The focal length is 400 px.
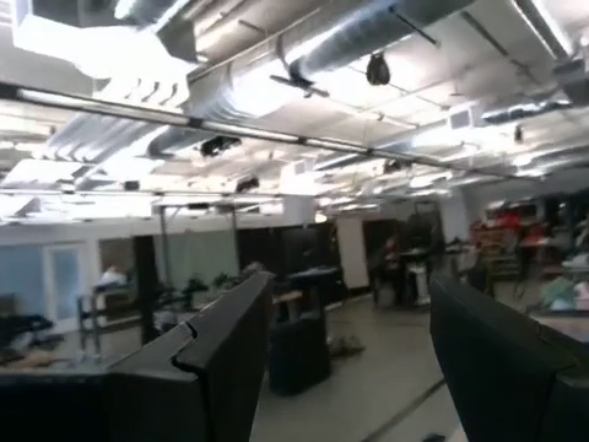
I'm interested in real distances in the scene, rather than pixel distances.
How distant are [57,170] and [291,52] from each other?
10.655 feet

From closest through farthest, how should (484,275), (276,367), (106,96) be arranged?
(106,96) < (276,367) < (484,275)

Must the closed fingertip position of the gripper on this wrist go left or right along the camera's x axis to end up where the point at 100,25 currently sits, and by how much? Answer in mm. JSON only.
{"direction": "left", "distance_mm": 1102}

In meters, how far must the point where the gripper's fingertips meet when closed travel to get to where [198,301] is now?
4.131

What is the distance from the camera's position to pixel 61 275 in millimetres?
4780

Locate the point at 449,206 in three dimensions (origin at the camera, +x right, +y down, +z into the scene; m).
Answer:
(2.212, -0.201, 5.516)

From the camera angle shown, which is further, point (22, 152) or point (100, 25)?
point (22, 152)

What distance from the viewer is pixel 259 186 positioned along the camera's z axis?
5352mm

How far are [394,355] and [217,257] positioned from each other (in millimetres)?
2271

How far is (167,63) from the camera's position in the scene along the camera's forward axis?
9.084 ft

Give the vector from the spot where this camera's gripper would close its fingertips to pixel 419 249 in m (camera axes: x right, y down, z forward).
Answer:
(1.774, 0.394, 5.485)

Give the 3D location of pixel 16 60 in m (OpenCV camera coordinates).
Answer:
(-1.776, -1.026, 2.652)

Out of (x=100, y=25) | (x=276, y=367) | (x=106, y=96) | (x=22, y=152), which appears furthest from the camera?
(x=22, y=152)

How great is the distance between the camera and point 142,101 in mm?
3266

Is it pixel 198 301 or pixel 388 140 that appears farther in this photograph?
pixel 388 140

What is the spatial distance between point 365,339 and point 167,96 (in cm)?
360.3

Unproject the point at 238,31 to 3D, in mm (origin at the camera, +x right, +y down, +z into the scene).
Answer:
(-434, -1489, 3154)

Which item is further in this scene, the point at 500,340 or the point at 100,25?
the point at 100,25

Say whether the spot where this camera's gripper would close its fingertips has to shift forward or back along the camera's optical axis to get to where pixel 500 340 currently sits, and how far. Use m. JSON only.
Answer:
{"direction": "back", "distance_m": 0.040}

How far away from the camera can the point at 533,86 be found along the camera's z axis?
15.227 ft

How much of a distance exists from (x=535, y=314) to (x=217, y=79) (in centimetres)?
302.5

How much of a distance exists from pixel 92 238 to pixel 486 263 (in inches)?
199.61

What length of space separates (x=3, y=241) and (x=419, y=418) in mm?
4767

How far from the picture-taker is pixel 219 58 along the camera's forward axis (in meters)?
3.476

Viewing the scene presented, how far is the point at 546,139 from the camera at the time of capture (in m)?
5.057

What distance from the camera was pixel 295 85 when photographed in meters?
3.477

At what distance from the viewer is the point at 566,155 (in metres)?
5.111
